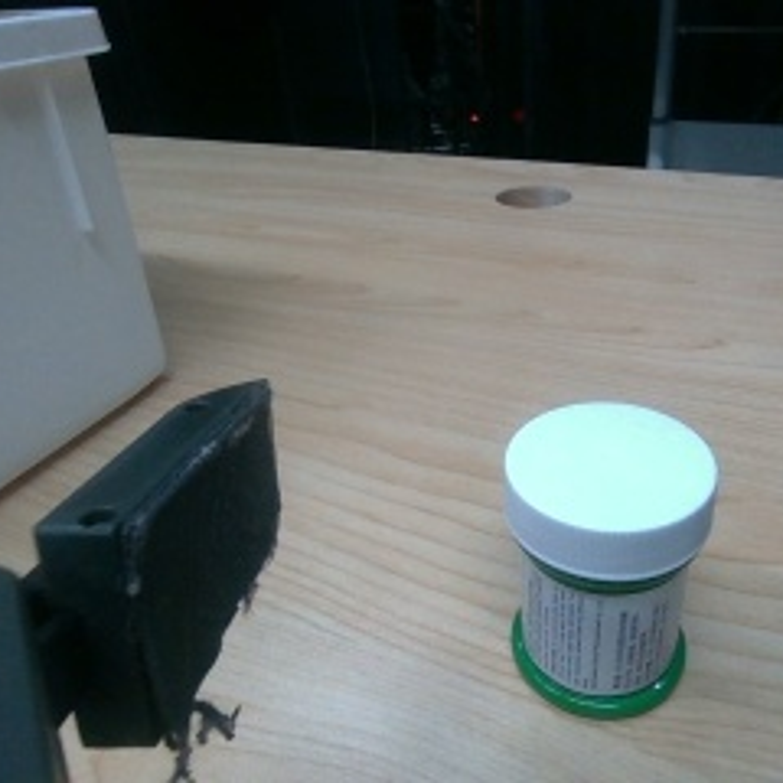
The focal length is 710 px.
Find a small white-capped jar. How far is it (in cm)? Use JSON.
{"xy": [608, 552], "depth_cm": 12.3}
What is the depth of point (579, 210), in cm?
43.4
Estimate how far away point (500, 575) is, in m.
0.18
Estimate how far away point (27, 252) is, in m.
0.21
